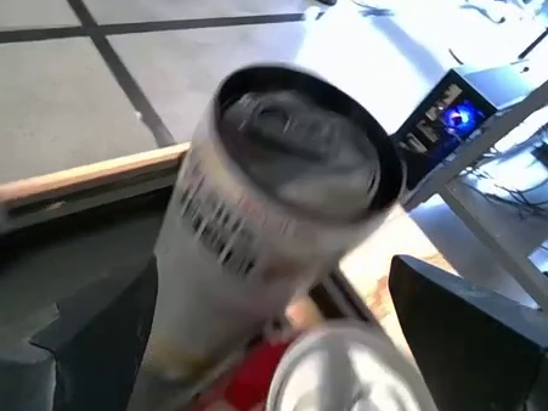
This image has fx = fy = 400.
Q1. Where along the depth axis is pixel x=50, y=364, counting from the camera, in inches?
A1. It's 2.1 in away.

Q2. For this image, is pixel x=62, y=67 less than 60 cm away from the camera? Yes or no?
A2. no

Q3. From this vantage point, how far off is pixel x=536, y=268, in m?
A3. Somewhere near 1.547 m.

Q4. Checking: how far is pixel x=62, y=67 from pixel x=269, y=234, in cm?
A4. Close to 165.0 cm.

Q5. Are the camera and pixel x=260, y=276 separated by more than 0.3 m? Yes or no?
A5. no

